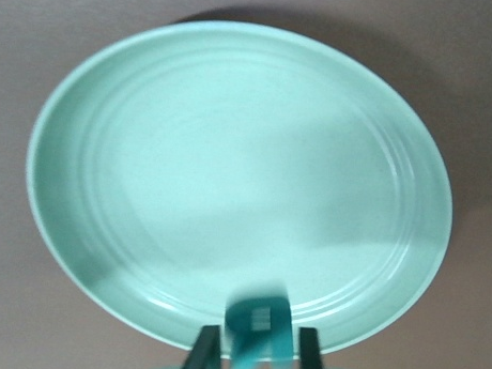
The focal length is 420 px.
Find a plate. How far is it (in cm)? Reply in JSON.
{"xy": [215, 162], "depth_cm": 20.3}
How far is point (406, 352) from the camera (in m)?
0.29
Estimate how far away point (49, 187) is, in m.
0.20
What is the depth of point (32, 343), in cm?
30.9
